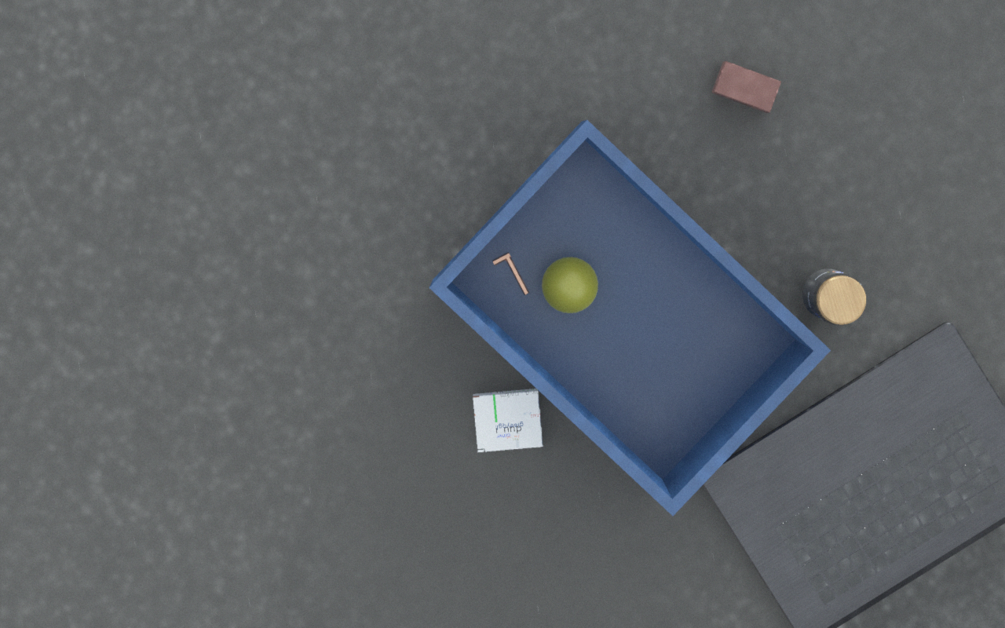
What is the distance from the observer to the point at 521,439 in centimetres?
294.6

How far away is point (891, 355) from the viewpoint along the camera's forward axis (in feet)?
9.725

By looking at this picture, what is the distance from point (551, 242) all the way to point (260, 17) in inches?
17.26

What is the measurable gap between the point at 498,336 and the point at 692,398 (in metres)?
0.298

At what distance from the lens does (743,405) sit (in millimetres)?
2903

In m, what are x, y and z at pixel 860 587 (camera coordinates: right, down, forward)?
(0.431, 0.330, 2.977)

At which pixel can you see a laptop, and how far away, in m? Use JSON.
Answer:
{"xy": [881, 498], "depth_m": 2.969}

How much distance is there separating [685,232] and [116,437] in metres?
0.727

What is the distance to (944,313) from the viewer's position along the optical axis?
2.967 metres

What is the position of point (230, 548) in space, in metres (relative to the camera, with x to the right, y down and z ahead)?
(-0.328, 0.283, 2.982)

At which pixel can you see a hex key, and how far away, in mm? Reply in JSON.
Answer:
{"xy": [513, 271], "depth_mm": 2951}

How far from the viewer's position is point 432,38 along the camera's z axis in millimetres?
2942

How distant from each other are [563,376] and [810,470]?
1.043 ft

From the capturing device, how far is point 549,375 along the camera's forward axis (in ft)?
9.609

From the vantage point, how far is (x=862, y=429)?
2.964 metres

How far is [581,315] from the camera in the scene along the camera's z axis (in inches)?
116.61
